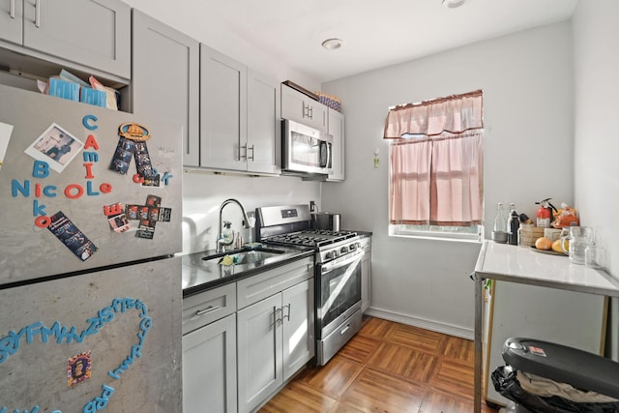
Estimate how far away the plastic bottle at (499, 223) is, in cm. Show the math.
Edges: (499, 202), (499, 243)
Physical size ≈ 35.3 cm
Size in pixels = 243 − 202 = 41 px
Focal length ≈ 290 px
Depth = focal length × physical size ÷ size in pixels = 290 × 35.3 ÷ 41 = 249.7 cm
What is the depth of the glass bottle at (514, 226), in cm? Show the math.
Edges: (514, 203), (510, 244)
Physical size ≈ 33.2 cm
Size in pixels = √((514 − 510)² + (244 − 203)²) = 41 px
Depth = focal length × physical size ÷ size in pixels = 290 × 33.2 ÷ 41 = 234.8 cm
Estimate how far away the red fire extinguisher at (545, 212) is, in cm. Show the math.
Edges: (547, 198), (547, 227)
Physical size ≈ 22.1 cm
Size in pixels = 227 − 198 = 29 px
Depth = focal length × physical size ÷ size in pixels = 290 × 22.1 ÷ 29 = 221.0 cm
